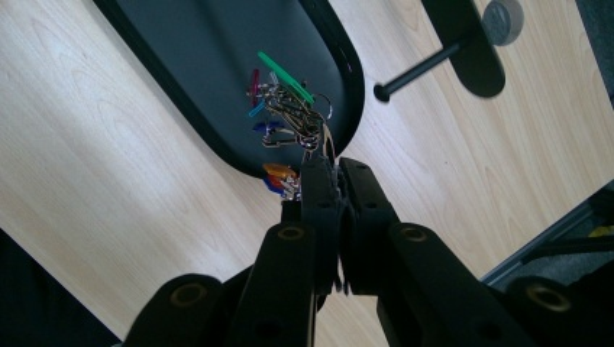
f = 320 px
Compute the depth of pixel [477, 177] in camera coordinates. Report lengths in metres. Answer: Around 0.359 m.
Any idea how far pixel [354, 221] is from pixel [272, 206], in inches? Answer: Around 9.6 in.
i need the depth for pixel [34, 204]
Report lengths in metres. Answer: Somewhere near 0.279 m.
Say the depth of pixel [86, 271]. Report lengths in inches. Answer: Around 11.7 in.
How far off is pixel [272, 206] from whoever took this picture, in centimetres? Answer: 31.9 cm, roughly.
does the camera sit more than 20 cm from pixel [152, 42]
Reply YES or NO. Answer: YES.
